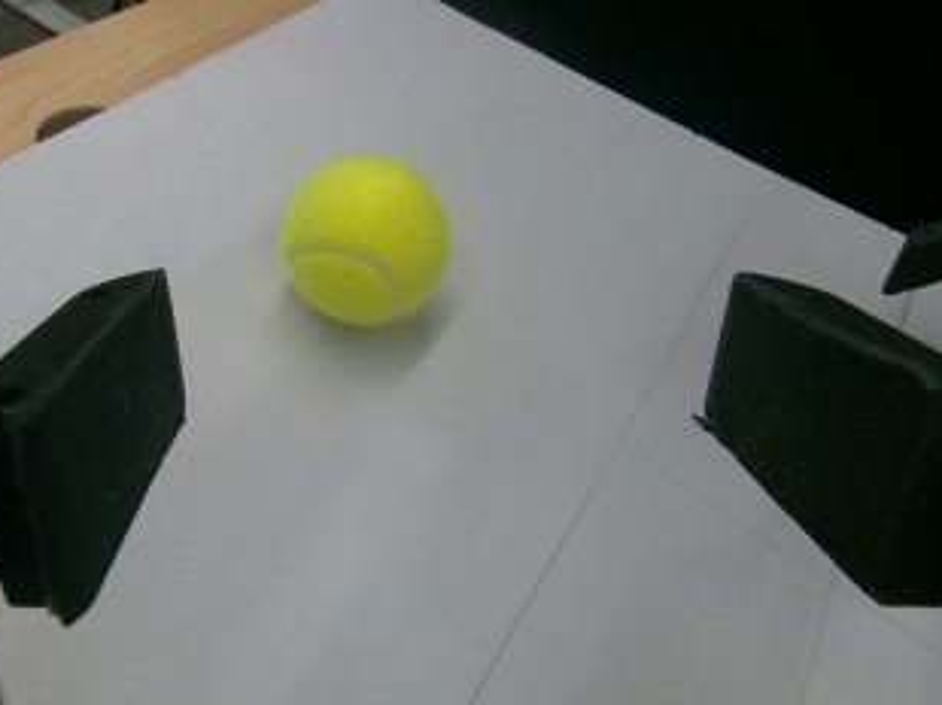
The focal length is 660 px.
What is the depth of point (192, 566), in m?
0.21
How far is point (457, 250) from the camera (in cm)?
32.2
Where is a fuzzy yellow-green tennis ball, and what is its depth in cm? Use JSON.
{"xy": [366, 223], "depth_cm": 23.4}
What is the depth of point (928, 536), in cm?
6.9
